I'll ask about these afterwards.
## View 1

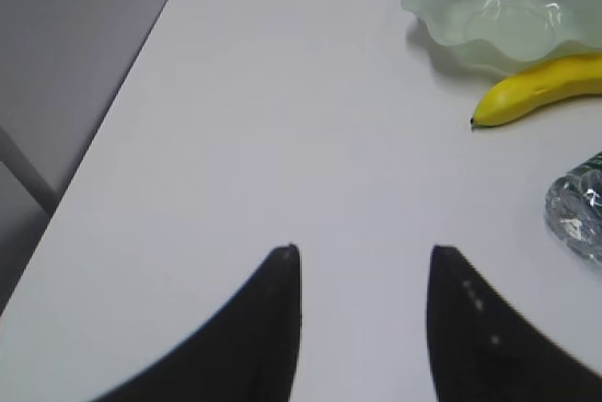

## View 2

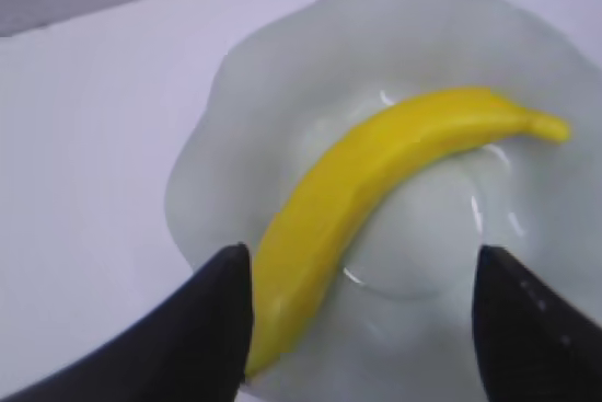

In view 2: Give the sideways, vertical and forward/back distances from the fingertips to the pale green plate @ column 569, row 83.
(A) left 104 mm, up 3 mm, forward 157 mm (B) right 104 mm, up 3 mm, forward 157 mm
B
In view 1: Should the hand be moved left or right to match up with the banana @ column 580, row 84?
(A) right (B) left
A
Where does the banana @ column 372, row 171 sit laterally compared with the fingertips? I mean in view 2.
right 7 mm
